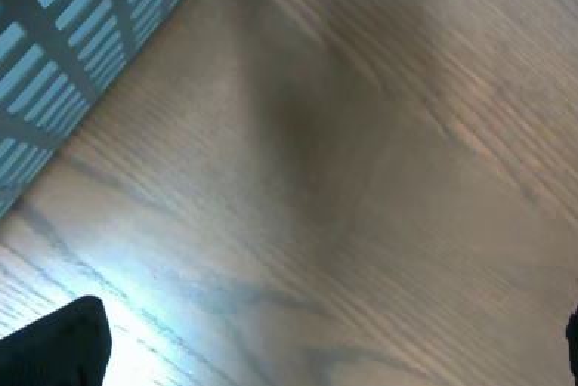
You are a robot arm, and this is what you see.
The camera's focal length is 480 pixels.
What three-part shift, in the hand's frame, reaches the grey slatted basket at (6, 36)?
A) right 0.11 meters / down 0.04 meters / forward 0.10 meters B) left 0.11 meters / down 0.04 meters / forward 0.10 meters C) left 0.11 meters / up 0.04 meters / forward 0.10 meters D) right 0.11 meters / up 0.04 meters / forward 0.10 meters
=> C
